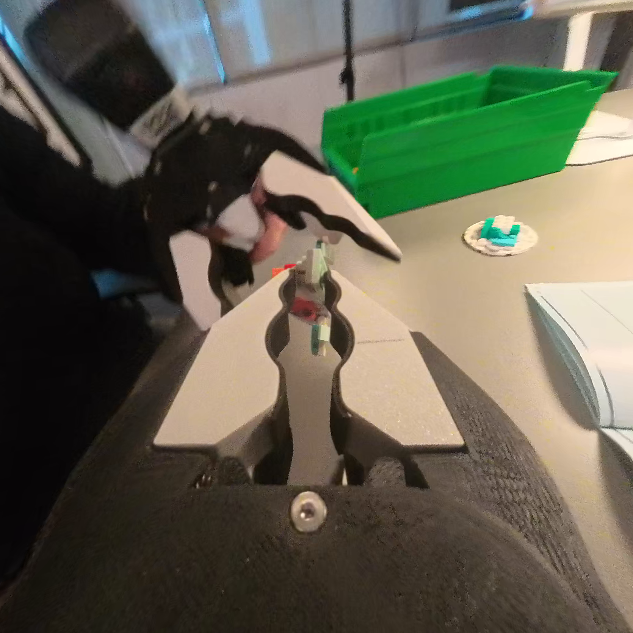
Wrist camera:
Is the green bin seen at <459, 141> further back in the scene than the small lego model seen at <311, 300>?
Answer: Yes
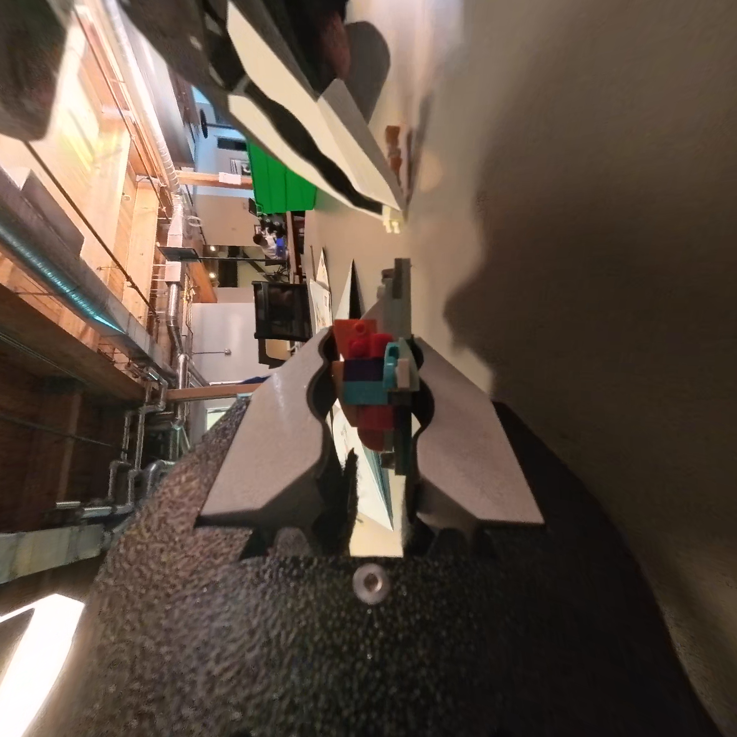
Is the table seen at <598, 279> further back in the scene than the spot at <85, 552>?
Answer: No
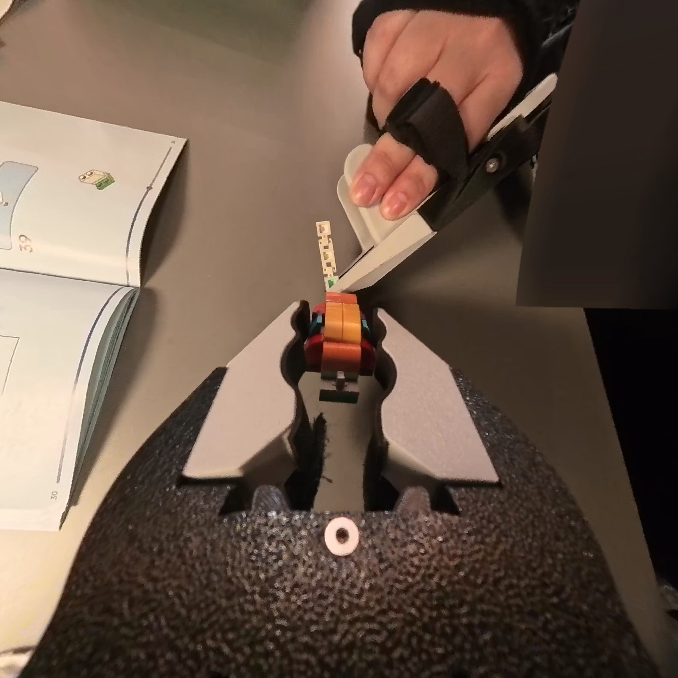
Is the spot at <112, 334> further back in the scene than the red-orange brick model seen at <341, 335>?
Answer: Yes
